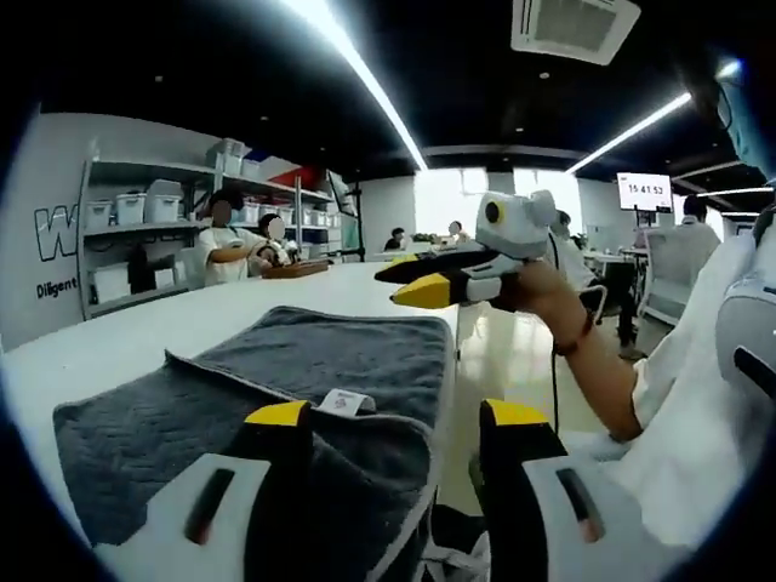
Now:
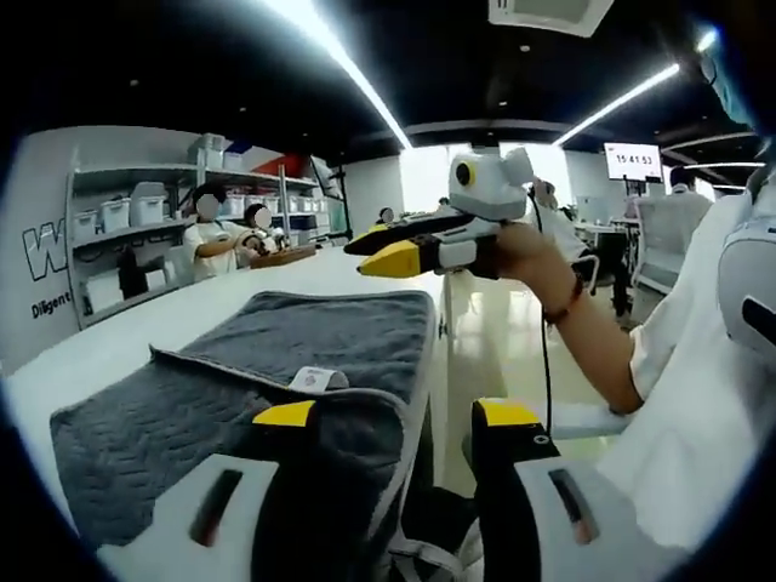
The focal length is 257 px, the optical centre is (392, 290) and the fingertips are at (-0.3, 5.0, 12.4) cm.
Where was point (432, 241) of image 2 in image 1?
[461, 276]
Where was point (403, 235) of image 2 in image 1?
[433, 268]
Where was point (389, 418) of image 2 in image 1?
[417, 445]
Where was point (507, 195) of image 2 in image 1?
[531, 235]
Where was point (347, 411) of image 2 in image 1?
[376, 436]
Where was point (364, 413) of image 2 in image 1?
[393, 439]
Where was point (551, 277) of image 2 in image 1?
[564, 312]
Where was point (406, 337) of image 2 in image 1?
[427, 363]
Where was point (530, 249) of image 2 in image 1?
[547, 285]
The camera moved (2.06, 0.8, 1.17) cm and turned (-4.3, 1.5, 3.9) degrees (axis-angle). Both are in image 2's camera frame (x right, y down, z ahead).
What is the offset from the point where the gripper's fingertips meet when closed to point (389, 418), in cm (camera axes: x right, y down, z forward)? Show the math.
Match in image 1: (417, 445)
Lens distortion: too large to triangulate
Depth by eye ≈ 13.8 cm
Right of the camera ≈ -0.1 cm
Down from the camera ≈ 7.6 cm
Offset = (right, down, depth) − fingertips = (-0.1, 7.6, 13.8) − (-0.3, 5.0, 12.4) = (0.2, 2.6, 1.4) cm
Is that point where the fingertips would close? no
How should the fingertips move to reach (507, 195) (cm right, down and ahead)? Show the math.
Match in image 1: (531, 235)
Lens distortion: too large to triangulate
Depth by eye ≈ 21.3 cm
Right of the camera ≈ 10.9 cm
Down from the camera ≈ -8.9 cm
Offset = (right, down, depth) − fingertips = (10.9, -8.9, 21.3) − (-0.3, 5.0, 12.4) = (11.2, -13.9, 8.9) cm
Is that point where the fingertips would close? no
